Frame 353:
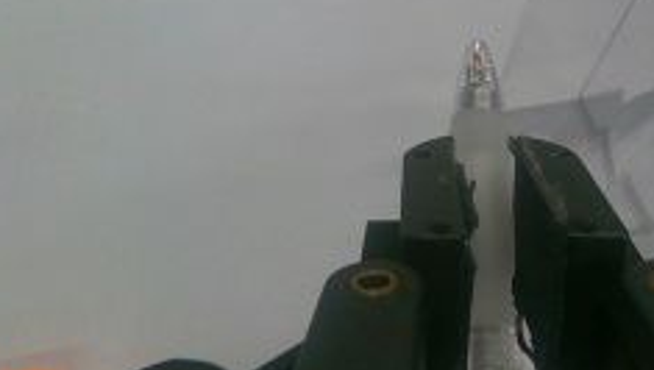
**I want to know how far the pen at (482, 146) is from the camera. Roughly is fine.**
10 centimeters

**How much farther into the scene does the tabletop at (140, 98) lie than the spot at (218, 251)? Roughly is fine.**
3 centimeters

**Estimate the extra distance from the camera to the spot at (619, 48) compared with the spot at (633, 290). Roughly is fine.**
7 centimeters

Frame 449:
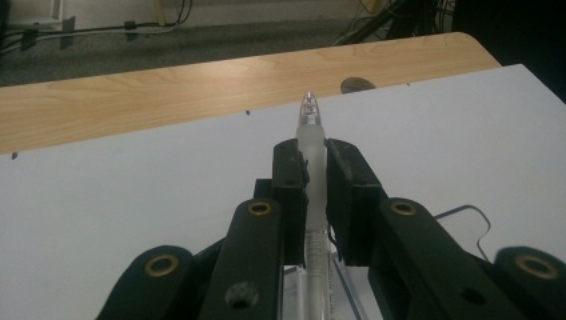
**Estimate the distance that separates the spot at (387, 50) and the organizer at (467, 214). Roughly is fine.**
26 centimeters

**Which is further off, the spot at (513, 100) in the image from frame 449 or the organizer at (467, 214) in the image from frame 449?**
the spot at (513, 100) in the image from frame 449

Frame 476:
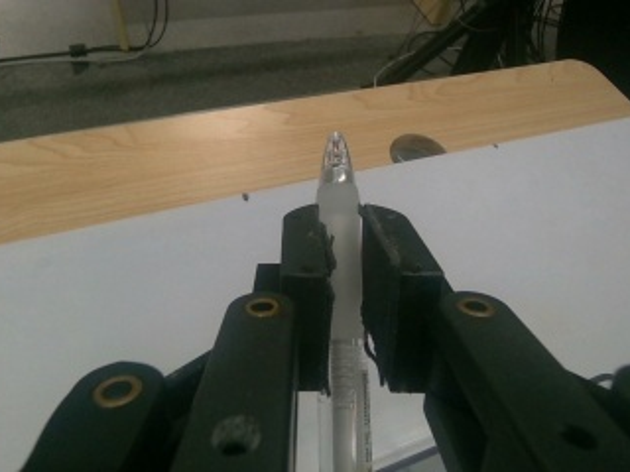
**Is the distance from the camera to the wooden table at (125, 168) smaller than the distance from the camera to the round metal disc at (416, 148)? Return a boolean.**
true

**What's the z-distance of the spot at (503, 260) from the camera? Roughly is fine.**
28 centimeters

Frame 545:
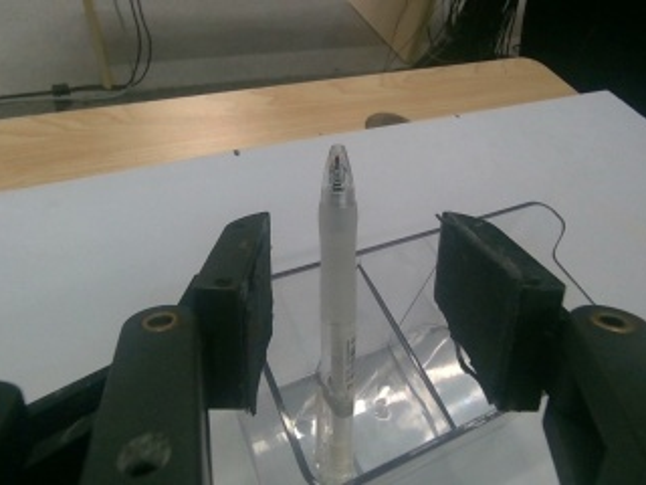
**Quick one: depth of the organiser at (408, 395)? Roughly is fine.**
22 centimeters

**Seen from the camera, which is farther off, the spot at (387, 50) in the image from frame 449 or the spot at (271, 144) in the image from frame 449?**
the spot at (387, 50) in the image from frame 449

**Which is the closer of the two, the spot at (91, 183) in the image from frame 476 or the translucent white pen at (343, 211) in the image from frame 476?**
the translucent white pen at (343, 211) in the image from frame 476

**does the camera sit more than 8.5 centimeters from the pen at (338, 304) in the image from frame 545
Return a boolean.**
true

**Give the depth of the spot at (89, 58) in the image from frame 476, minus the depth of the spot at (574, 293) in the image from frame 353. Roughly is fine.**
124 centimeters

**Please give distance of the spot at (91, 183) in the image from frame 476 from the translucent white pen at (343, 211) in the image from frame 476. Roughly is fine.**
25 centimeters

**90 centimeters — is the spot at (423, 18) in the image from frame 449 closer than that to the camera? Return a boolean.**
false

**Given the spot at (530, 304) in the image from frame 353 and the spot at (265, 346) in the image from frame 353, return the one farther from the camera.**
the spot at (265, 346) in the image from frame 353

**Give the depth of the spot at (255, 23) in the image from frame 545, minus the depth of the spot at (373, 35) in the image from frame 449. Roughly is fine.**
41 centimeters

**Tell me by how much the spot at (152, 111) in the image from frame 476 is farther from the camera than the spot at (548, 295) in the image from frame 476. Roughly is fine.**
97 centimeters

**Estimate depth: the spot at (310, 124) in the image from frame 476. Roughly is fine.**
35 centimeters

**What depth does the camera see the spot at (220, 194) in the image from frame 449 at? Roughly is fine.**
24 centimeters

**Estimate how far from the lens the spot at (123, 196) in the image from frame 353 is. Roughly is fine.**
20 centimeters

